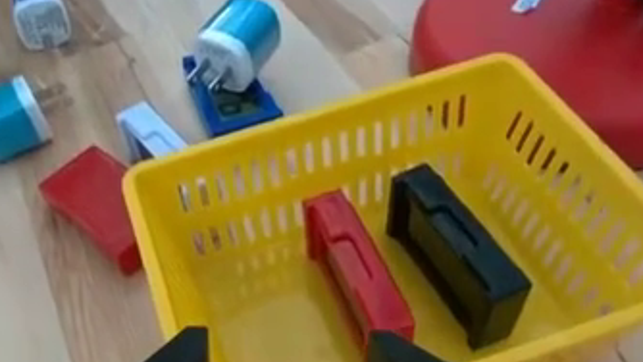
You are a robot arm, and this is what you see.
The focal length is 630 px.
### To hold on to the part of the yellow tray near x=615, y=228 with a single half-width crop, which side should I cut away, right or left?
left

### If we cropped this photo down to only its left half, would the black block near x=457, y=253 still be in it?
no

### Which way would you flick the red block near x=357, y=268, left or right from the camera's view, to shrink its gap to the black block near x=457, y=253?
right

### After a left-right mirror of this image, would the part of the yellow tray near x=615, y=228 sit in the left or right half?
left

